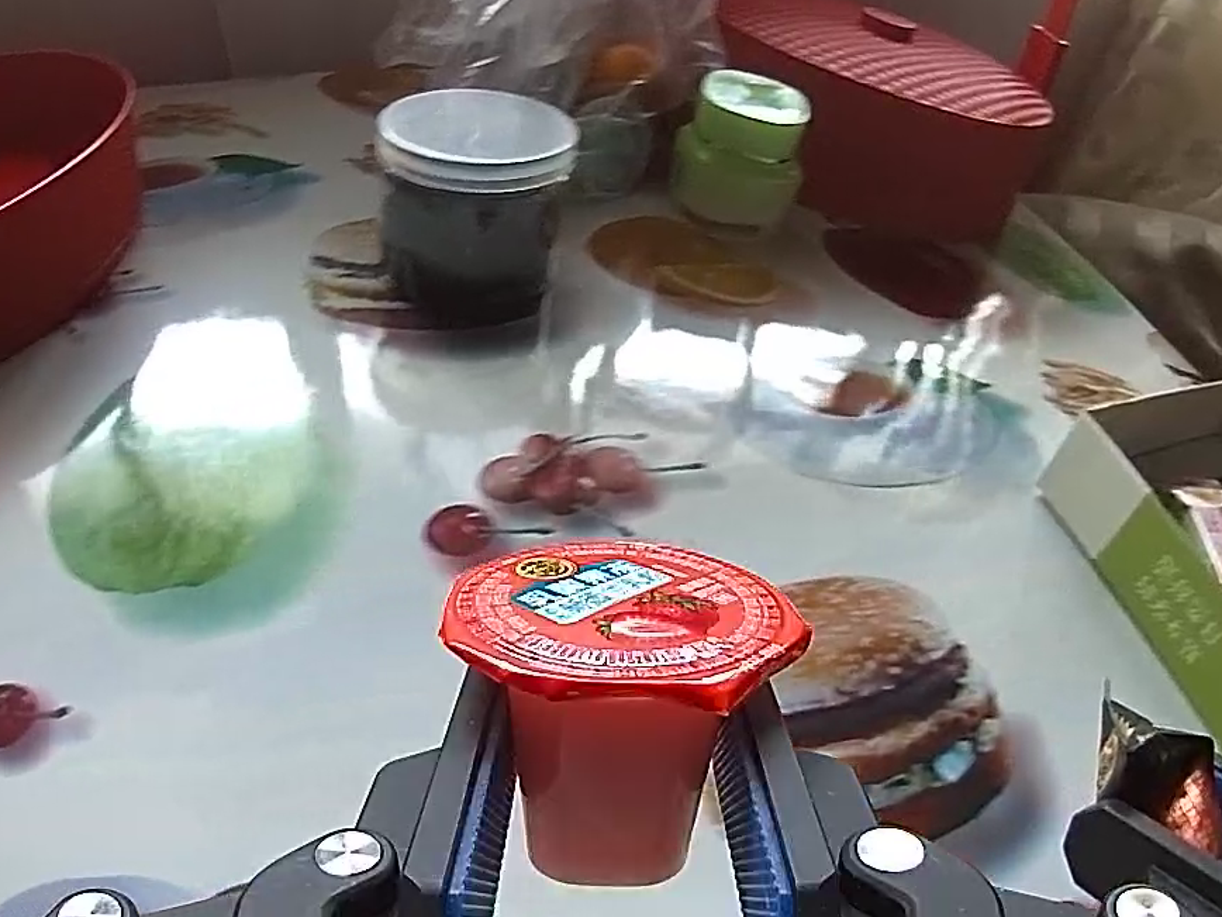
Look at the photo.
[request] What's the z-distance of the table at (275, 396) from the camera?
[reply] 25.6 cm
[request] need width of the dark jar at (473, 200)
[reply] 6.3 cm
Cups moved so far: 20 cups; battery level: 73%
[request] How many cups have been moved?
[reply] 20 cups
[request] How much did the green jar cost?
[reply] Can't tell from the photo.
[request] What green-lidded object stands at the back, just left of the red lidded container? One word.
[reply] Jar
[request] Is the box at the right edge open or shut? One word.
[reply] Open
